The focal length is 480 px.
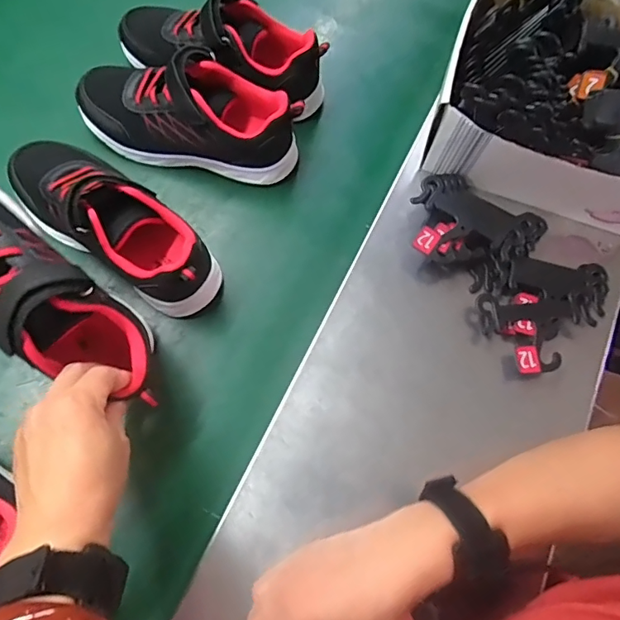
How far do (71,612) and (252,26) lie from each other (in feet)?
1.625

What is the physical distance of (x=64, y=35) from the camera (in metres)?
0.595

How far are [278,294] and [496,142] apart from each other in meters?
0.233

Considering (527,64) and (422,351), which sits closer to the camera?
(527,64)

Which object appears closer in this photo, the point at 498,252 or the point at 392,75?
the point at 498,252

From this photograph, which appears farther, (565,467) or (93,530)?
(565,467)

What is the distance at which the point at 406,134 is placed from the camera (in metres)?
0.515

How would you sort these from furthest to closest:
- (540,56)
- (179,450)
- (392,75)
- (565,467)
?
(392,75)
(179,450)
(540,56)
(565,467)

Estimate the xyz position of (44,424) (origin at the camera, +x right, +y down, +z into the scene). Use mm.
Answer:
(-159, 68, 286)

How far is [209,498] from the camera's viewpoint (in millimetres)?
396

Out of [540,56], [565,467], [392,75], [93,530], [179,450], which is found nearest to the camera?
[93,530]

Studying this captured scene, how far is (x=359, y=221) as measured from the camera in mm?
483

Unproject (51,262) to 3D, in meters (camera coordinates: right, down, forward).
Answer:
(-0.177, -0.033, 0.328)

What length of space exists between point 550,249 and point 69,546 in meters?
0.485

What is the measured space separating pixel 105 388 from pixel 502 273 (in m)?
0.340

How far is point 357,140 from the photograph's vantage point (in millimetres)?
535

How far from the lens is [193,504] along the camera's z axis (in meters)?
0.393

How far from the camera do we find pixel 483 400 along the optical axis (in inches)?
16.07

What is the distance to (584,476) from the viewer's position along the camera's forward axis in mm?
289

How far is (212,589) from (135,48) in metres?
0.519

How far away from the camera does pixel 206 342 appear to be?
1.448 feet

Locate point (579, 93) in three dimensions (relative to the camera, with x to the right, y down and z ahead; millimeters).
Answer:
(235, -188, 416)

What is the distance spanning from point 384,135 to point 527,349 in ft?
0.903
